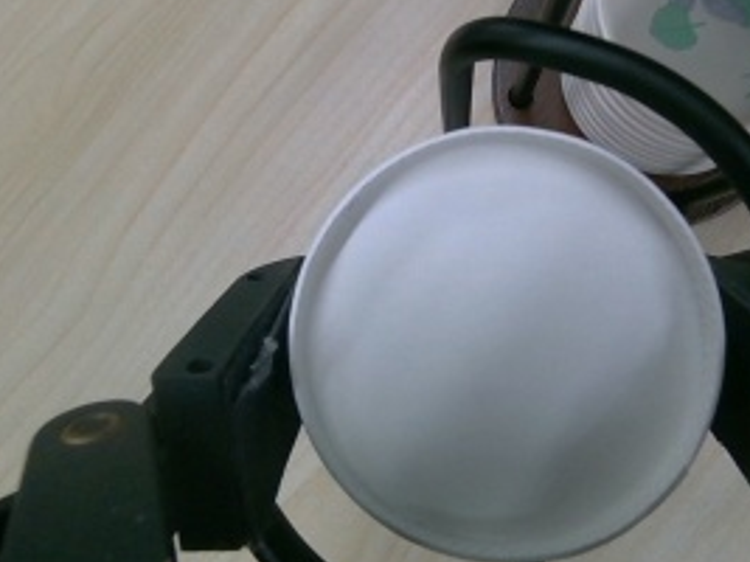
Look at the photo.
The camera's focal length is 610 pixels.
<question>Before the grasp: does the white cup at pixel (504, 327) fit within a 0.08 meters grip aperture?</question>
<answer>Yes.</answer>
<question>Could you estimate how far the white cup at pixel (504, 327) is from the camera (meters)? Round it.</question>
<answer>Depth: 0.07 meters.</answer>
